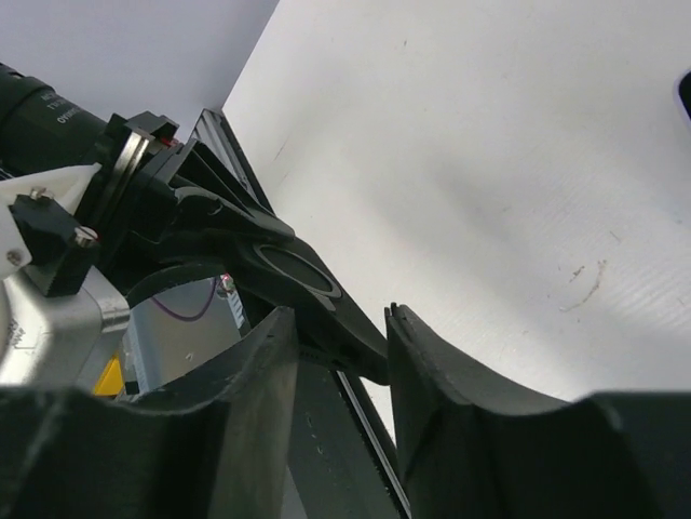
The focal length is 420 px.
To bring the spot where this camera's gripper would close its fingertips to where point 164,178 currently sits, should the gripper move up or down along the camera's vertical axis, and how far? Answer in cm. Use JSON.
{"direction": "up", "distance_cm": 4.9}

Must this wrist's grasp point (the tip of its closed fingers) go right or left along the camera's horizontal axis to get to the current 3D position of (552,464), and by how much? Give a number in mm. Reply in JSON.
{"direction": "right", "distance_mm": 21}

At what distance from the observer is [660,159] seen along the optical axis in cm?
28.4

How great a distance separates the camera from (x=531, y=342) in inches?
12.97

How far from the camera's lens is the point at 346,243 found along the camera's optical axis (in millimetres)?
484

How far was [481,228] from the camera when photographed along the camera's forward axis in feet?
1.21

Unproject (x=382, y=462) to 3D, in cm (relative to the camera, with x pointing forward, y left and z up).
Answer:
(42.3, -3.6, -20.2)

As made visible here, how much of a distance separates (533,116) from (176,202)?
0.31 meters

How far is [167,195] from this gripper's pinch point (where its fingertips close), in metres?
0.08

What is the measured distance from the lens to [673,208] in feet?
0.91

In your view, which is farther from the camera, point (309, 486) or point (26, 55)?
point (26, 55)

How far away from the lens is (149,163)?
163 mm

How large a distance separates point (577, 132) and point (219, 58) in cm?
60.2

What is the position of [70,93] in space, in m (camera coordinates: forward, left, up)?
(0.654, 0.435, 0.266)

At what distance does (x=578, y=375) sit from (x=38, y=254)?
328mm

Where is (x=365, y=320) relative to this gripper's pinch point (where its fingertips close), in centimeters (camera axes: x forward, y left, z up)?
(7.0, -1.1, -1.2)

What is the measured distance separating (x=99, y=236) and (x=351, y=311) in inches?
4.69

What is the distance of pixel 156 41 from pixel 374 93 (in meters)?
0.39

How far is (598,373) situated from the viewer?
0.970ft

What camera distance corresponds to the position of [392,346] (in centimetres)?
13.0

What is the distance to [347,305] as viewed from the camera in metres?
0.22

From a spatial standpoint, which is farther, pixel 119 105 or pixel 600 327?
pixel 119 105

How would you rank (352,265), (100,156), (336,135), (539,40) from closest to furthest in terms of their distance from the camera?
1. (100,156)
2. (539,40)
3. (352,265)
4. (336,135)

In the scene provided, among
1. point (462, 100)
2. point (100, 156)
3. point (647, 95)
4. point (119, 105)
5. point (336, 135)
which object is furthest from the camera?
point (119, 105)

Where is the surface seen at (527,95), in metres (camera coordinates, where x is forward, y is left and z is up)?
(0.353, -0.153, 0.141)

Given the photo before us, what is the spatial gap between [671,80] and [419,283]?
0.799ft

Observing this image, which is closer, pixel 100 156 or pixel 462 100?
pixel 100 156
